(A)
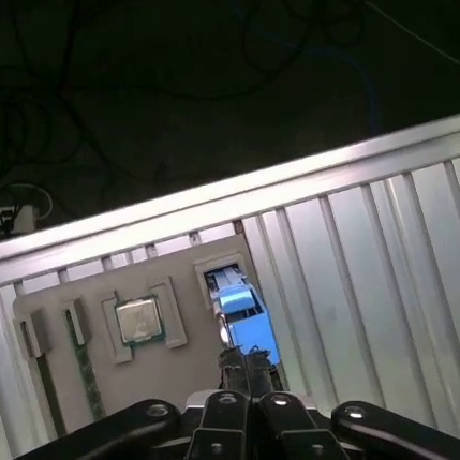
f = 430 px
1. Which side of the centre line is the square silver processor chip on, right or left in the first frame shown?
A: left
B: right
A: left
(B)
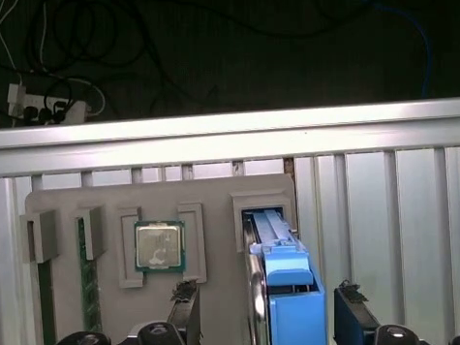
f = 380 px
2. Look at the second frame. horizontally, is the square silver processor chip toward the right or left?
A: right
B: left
B: left
